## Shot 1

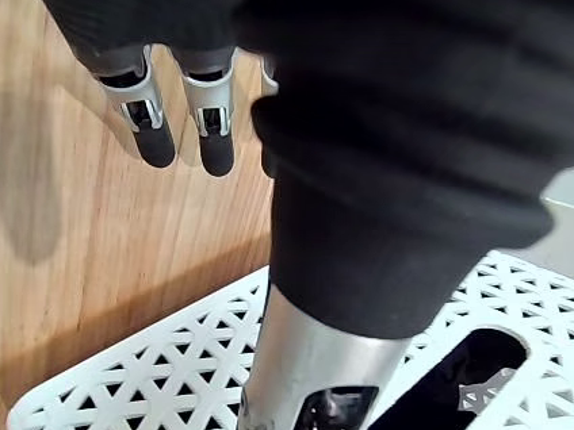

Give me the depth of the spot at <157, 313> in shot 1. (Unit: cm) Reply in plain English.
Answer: The spot at <157, 313> in shot 1 sits about 20.5 cm away.
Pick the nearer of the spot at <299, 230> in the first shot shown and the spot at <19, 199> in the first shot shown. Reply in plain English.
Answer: Looks like the spot at <299, 230> in the first shot shown.
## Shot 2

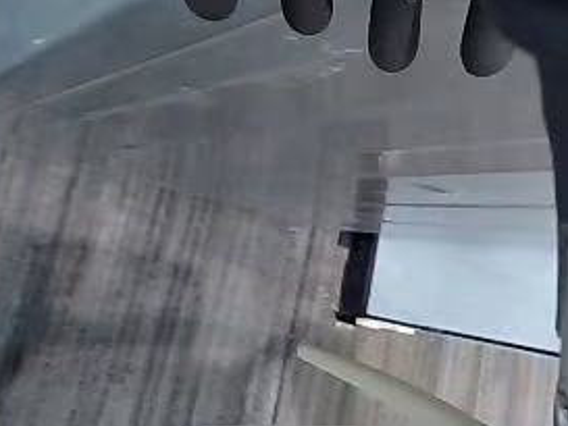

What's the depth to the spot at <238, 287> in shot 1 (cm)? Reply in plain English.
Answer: It's roughly 22.0 cm from the lens.
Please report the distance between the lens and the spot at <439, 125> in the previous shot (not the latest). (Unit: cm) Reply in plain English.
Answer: It's 4.9 cm away.
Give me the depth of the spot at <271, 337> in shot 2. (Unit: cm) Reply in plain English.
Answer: About 86.8 cm from the camera.
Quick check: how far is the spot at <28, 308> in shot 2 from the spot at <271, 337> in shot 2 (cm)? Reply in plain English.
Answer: Just about 30.8 cm.
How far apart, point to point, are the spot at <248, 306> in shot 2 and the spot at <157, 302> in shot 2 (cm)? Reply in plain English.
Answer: 12.8 cm or so.
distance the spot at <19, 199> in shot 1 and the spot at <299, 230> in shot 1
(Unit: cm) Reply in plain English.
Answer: 13.2 cm or so.
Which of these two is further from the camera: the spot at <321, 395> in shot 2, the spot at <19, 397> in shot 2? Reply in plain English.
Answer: The spot at <321, 395> in shot 2, by depth.
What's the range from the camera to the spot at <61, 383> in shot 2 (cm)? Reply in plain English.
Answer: Somewhere near 72.2 cm.
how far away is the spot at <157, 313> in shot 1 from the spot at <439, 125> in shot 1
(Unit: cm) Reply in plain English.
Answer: I get 18.9 cm.
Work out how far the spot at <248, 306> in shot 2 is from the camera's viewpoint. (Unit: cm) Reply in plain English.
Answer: Looks like 84.9 cm.
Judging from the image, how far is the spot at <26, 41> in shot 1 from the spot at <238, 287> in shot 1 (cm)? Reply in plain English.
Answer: Just about 14.3 cm.
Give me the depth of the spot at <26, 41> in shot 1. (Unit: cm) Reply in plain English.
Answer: The depth is 12.9 cm.
